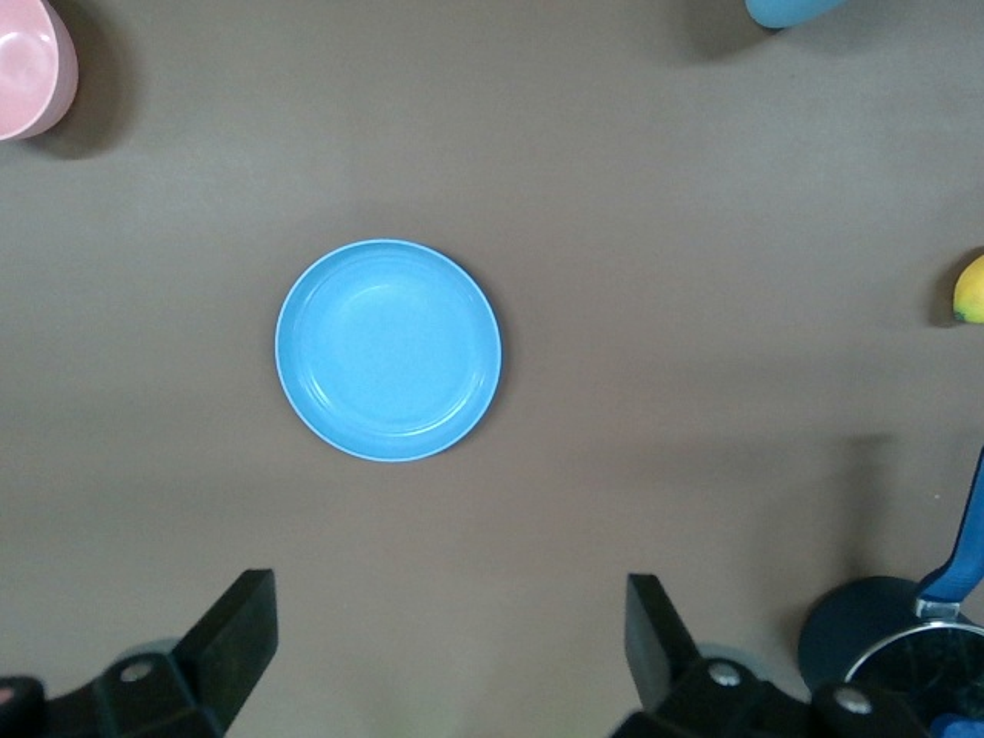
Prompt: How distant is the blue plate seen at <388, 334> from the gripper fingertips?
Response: 15.6 inches

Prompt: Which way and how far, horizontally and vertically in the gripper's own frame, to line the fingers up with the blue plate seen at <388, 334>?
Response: left by 3.3 inches / up by 1.9 inches

